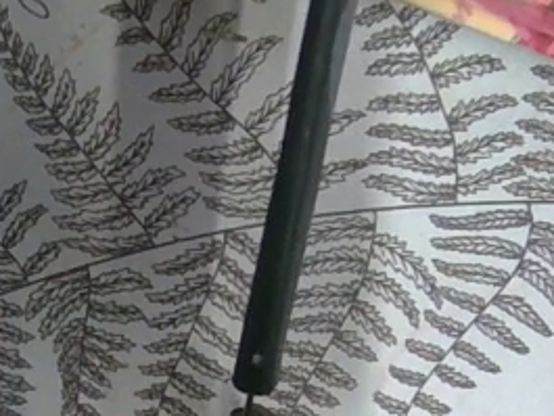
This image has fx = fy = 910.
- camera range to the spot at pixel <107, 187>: 145 millimetres
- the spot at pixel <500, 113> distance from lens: 158 millimetres
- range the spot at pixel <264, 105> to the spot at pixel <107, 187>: 28 millimetres
